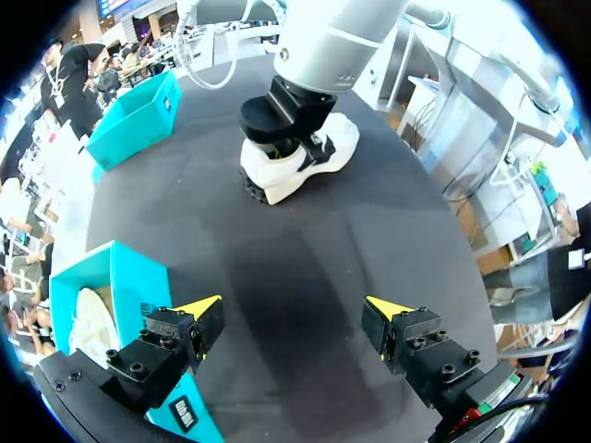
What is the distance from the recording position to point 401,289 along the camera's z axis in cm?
29.8

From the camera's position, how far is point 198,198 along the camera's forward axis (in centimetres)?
36.9

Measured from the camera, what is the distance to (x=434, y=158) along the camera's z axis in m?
0.61

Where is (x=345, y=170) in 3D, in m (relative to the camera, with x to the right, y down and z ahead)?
(0.112, -0.121, 0.402)

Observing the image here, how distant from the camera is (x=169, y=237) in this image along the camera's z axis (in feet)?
1.09

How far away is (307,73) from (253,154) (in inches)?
6.28

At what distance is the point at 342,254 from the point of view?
0.33 meters

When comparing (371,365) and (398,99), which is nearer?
(371,365)

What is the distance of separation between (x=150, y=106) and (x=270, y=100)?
1.354 ft

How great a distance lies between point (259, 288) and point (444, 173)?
2.695 feet

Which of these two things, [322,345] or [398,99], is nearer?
[322,345]

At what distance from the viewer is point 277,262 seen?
0.32 m

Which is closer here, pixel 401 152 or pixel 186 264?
pixel 186 264

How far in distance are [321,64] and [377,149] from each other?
36.2cm

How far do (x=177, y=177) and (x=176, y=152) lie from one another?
3.89 inches

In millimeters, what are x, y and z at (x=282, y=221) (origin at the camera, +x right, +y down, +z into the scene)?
(-21, -9, 350)

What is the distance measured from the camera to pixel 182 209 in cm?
35.9

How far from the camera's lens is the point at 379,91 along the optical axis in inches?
66.68

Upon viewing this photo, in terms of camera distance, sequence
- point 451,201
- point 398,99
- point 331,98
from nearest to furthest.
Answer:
point 331,98 < point 451,201 < point 398,99

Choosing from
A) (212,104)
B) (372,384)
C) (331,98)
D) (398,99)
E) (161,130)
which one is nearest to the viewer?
(331,98)

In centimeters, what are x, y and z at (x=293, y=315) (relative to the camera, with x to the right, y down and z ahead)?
(-0.1, 13.9, 28.3)

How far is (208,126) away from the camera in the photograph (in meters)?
0.47

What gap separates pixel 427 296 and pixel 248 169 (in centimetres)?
39.4
